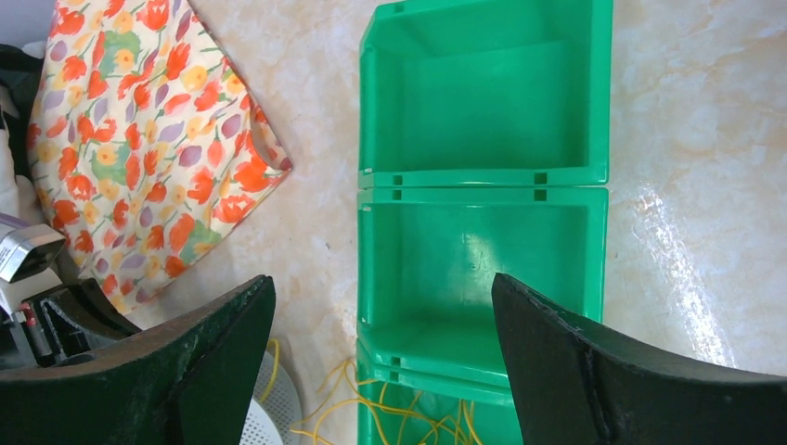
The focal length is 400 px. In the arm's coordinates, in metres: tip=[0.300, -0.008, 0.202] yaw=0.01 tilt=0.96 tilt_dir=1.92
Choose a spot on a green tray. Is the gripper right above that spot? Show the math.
Green tray: pixel (484, 69)
Spot straight below the gripper: (487, 254)
Error right in the image ≈ -0.001 m
Error up in the image ≈ 0.146 m
Image right, in the arm's axes = (cos(yaw), sin(yaw)) = (cos(0.01), sin(0.01)) = (1.000, 0.010)
Image up, in the arm's axes = (-sin(yaw), cos(yaw)) = (-0.010, 1.000)
Move = error right * image right + error up * image up = -0.001 * (1.000, 0.010) + 0.146 * (-0.010, 1.000) = (-0.002, 0.146) m
Target = tip + move = (0.300, -0.008) + (-0.002, 0.146) = (0.298, 0.138) m
Length of the move = sqrt((-0.002)^2 + 0.146^2) = 0.146 m
Lined up (within 0.02 m)? 0.146 >= 0.02, so no
